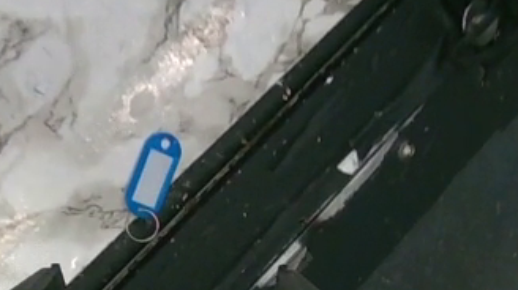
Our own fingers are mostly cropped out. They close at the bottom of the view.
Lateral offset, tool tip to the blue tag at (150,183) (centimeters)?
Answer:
left by 2
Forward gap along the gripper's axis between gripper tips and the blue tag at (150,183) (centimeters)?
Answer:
15
